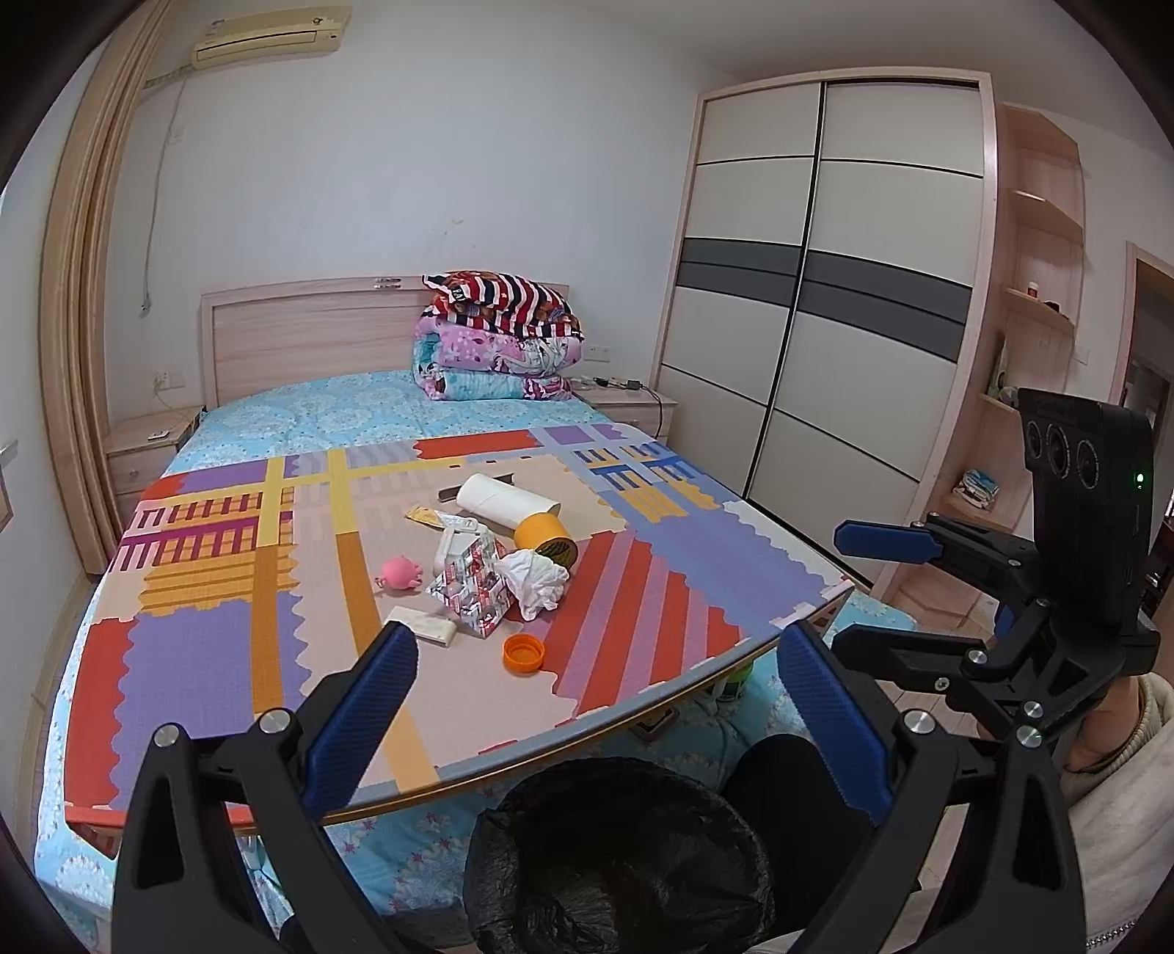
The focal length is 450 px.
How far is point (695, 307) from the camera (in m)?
2.285
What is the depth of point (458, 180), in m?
1.582
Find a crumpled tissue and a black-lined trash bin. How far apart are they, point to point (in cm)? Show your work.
Crumpled tissue: at (536, 583), depth ≈ 35.7 cm
Black-lined trash bin: at (624, 858), depth ≈ 36.4 cm
Gap across the image ≈ 31.8 cm
Depth gap = 36.4 - 35.7 = 0.7 cm
Straight-line distance = √(gap across the image² + depth gap²) = √(31.8² + 0.7²) = 31.8 cm
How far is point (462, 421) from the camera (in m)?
1.453
